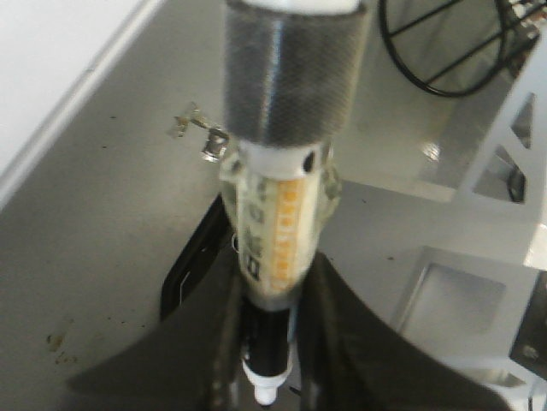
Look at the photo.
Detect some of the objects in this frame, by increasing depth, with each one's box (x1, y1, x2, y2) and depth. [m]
black plastic object: [224, 0, 366, 147]; 0.062 m
black plastic object: [297, 254, 510, 411]; 0.067 m
black plastic object: [507, 166, 526, 203]; 0.468 m
black plastic object: [160, 195, 232, 320]; 0.884 m

